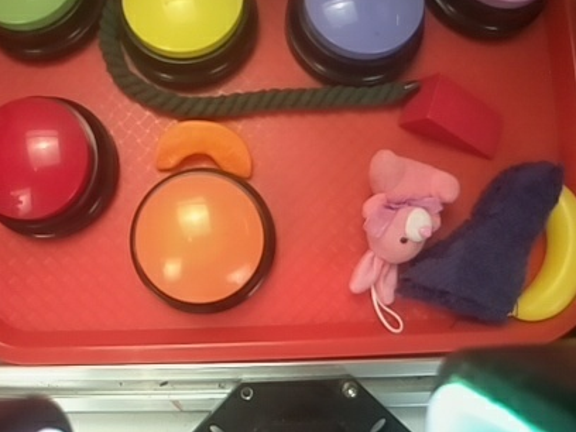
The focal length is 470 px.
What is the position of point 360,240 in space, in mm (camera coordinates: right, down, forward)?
(45, 15, 294)

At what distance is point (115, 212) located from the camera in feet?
0.967

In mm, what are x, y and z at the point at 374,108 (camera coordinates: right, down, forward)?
(55, -68, 304)

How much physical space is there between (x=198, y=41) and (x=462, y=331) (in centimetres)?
23.4

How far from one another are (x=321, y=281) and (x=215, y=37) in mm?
158

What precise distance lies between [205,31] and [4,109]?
12.9 cm

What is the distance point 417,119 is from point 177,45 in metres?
0.148

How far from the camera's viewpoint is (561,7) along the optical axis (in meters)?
0.313

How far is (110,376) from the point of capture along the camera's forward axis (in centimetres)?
28.0

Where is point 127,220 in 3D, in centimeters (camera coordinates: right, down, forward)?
(-10.3, 0.3, 29.4)

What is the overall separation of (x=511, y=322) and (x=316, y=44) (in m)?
0.204

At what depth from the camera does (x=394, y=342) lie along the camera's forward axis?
27.9cm

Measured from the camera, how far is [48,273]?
0.941ft

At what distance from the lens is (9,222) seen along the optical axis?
274 mm

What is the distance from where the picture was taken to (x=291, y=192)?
29.6 cm

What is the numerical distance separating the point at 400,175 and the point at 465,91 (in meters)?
0.073

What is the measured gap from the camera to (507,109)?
0.312m

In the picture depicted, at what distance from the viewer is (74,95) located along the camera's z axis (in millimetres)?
303
